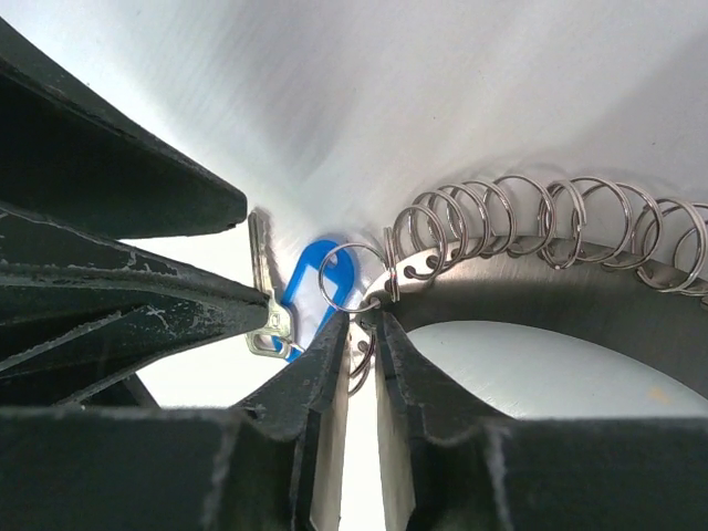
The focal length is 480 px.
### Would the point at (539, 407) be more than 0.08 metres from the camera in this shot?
yes

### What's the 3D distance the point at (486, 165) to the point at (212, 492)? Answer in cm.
12.0 centimetres

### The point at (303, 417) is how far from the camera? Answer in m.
0.071 metres

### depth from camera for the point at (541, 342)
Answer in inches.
5.2 inches

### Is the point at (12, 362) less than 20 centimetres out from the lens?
yes

